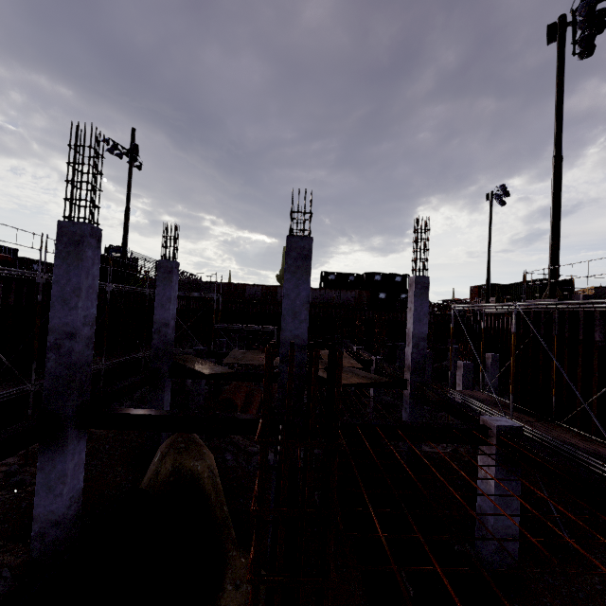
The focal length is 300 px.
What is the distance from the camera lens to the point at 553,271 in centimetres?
1170

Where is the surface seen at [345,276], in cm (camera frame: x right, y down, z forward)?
(615, -394, 4425)

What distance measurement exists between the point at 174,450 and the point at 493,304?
11.8 metres

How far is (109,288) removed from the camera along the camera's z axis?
14.7m

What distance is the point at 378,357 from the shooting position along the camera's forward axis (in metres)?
17.0

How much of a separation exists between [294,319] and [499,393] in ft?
73.3

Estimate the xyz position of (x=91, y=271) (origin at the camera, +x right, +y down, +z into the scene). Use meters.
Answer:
(-4.83, -0.72, 6.92)

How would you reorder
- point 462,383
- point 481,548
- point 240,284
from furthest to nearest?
point 240,284, point 462,383, point 481,548

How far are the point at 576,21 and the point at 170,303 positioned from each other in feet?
62.8

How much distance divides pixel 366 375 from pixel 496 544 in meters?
6.31

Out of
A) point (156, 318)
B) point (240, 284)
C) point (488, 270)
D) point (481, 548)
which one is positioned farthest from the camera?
point (240, 284)

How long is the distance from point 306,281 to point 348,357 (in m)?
11.2

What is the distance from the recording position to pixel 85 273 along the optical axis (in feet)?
22.1

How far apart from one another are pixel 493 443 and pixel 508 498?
1230 millimetres

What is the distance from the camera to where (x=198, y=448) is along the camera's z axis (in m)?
8.66

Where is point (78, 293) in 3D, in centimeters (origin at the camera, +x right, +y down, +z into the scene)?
(-489, -22, 659)

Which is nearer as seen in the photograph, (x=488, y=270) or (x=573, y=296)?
(x=573, y=296)

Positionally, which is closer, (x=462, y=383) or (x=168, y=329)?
(x=168, y=329)

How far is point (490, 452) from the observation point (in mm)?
7043

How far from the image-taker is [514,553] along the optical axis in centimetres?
680

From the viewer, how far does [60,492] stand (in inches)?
255

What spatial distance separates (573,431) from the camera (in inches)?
377

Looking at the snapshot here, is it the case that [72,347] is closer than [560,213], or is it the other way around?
[72,347]
